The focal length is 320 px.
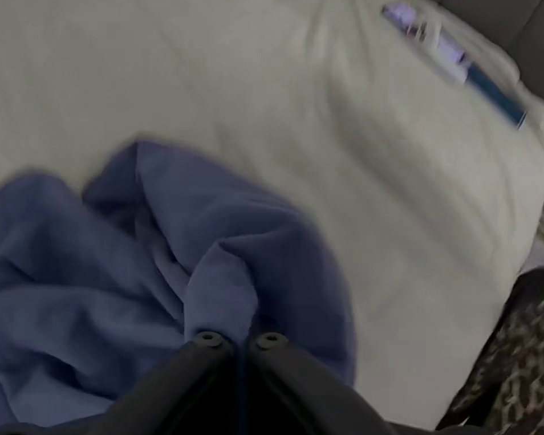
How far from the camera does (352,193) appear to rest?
0.291 metres

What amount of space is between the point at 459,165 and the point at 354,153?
0.148 metres

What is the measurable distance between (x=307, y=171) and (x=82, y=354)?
232 mm

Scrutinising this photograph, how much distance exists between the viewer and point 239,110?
0.302m

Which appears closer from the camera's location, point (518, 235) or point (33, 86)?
point (33, 86)

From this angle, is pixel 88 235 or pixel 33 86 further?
pixel 33 86

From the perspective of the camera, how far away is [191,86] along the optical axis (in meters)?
0.304

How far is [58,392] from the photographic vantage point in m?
0.152

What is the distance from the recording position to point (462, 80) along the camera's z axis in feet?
1.410

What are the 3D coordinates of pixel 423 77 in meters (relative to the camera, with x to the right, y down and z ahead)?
(0.227, -0.198, 0.411)

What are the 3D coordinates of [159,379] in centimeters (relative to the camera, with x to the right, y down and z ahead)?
(-2.7, 4.2, 7.3)

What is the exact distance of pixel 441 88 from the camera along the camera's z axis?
412mm

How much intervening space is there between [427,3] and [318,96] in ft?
1.343

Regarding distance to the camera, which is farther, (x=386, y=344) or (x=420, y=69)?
(x=420, y=69)

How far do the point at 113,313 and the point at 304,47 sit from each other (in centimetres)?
36.4

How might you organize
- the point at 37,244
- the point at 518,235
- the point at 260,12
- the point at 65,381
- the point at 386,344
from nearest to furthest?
the point at 65,381, the point at 37,244, the point at 386,344, the point at 518,235, the point at 260,12

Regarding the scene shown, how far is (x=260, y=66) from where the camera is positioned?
33.7cm

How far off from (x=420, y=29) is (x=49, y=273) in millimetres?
573

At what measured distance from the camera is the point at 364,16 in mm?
438

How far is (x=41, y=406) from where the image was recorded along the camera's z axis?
14.5 cm

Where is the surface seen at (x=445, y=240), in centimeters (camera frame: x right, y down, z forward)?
(17.2, 2.7, 29.5)

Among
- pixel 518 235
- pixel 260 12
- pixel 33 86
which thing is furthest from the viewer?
pixel 260 12

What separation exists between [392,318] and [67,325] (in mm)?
236
